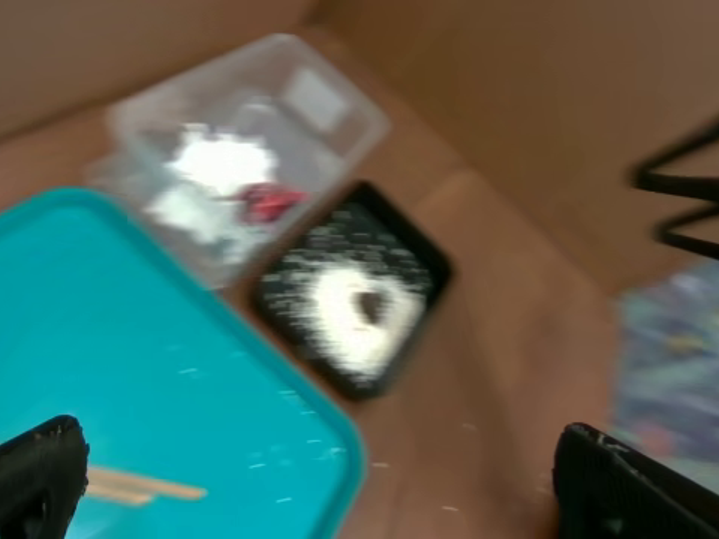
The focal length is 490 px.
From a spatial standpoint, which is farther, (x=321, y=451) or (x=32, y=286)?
(x=321, y=451)

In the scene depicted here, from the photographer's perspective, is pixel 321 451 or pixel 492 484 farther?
pixel 492 484

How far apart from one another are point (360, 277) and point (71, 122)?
383 mm

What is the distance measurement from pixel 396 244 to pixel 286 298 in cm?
21.2

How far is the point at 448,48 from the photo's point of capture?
838 millimetres

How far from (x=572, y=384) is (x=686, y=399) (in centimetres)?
45.4

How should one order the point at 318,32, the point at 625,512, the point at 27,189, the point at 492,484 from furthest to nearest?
the point at 318,32 → the point at 492,484 → the point at 27,189 → the point at 625,512

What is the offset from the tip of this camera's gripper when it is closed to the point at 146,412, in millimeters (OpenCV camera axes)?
(-177, 90, 313)

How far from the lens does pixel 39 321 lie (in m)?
0.395

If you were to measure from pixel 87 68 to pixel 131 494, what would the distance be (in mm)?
422

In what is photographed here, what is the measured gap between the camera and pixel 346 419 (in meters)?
0.501

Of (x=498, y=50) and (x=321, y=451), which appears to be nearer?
(x=321, y=451)

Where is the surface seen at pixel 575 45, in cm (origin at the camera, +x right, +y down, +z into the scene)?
(32.7, -34.0, 76.2)

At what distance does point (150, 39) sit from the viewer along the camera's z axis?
54.0 centimetres

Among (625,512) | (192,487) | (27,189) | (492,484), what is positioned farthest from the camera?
(492,484)

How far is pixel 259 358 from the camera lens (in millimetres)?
491

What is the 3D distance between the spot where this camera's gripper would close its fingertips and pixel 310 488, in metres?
0.402

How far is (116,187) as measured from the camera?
488 millimetres

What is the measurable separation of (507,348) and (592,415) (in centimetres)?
17.4

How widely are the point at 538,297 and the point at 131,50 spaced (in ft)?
2.286

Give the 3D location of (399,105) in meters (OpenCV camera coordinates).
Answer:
(0.071, -0.302, 0.906)

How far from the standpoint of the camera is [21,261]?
0.410m

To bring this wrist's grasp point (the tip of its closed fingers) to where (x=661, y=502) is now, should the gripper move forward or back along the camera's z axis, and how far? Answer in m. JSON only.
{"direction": "back", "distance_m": 0.025}

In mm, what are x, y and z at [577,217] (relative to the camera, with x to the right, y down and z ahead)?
(392, -93, 912)

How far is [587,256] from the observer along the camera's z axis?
94.5cm

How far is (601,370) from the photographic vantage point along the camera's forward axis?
2.712 feet

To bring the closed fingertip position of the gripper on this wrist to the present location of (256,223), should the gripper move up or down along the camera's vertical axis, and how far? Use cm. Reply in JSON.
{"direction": "up", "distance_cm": 8.3}
